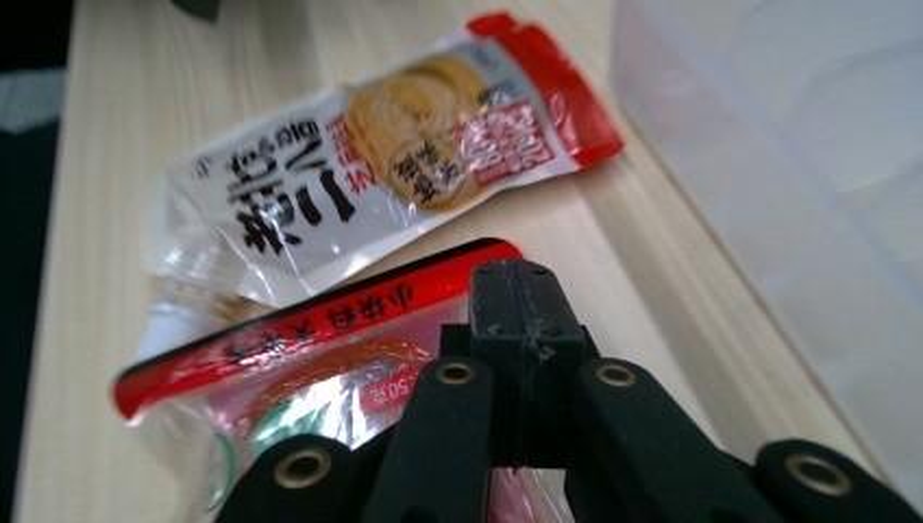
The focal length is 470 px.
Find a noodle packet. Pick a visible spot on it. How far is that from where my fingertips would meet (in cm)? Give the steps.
Where the fingertips would meet: pixel (498, 298), depth ≈ 11.2 cm
Noodle packet: pixel (316, 190), depth ≈ 14.9 cm
Ahead = object depth − fingertip depth = 14.9 − 11.2 = 3.7 cm
Right of the fingertips ≈ -5.4 cm
Down from the fingertips ≈ -3.1 cm
Total distance = √(ahead² + right² + down²) = √(3.7² + (-5.4)² + (-3.1)²) = 7.2 cm
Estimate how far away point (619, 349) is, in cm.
13.6
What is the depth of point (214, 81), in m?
0.215
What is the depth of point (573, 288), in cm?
14.7
